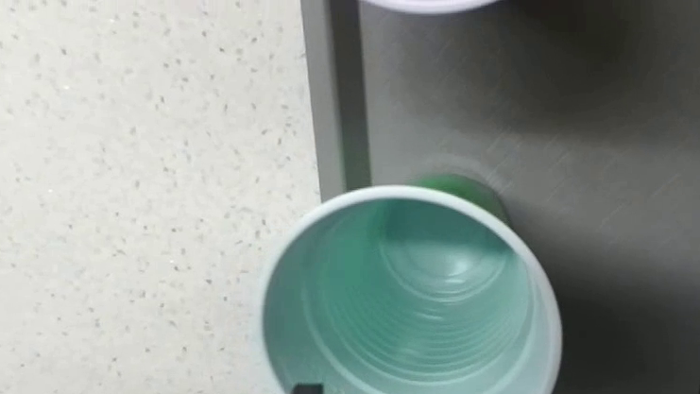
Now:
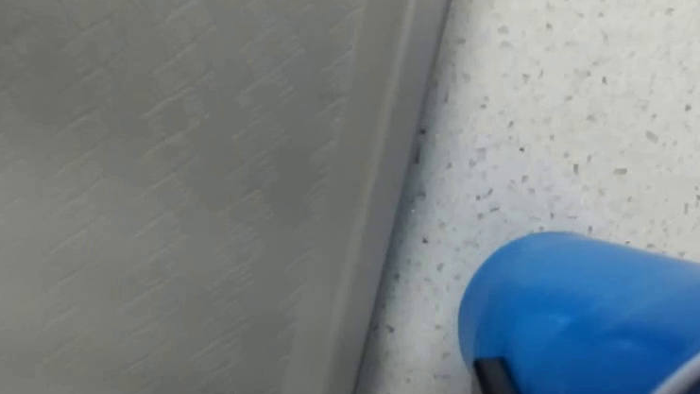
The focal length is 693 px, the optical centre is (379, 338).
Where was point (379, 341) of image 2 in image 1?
out of view
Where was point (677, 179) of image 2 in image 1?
out of view
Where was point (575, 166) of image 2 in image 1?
out of view
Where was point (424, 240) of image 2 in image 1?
out of view
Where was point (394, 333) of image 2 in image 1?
out of view
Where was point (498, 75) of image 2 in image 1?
out of view
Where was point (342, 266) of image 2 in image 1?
out of view
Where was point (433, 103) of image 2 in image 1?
out of view
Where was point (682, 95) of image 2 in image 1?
out of view
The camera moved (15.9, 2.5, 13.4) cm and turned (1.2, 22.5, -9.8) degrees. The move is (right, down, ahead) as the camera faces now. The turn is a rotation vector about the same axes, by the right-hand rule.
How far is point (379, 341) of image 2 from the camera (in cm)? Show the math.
Match in image 1: out of view, so can't triangulate
Depth ≈ 22.2 cm
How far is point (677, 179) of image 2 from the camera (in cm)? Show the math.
Match in image 1: out of view, so can't triangulate
Depth ≈ 21.4 cm
